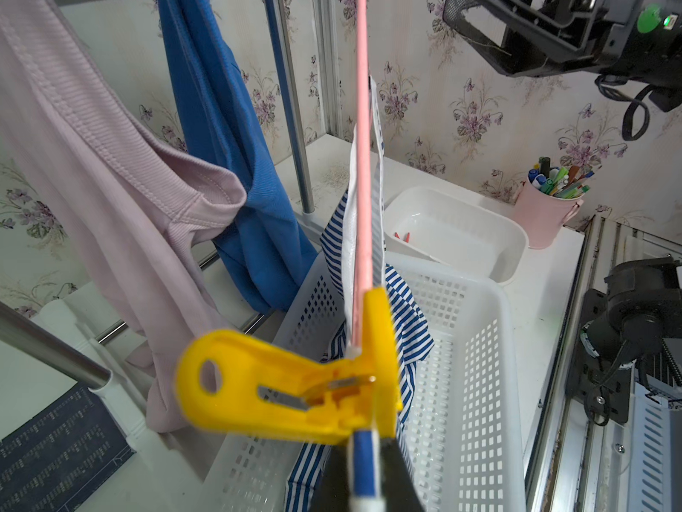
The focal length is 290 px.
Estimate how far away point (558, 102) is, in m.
0.563
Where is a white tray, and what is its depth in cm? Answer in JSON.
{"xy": [461, 235], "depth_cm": 58.3}
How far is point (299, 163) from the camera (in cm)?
46.9
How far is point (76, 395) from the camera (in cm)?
37.7
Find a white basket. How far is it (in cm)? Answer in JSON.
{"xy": [463, 418], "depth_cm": 35.1}
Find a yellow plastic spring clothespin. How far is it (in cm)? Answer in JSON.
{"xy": [350, 391], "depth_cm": 7.1}
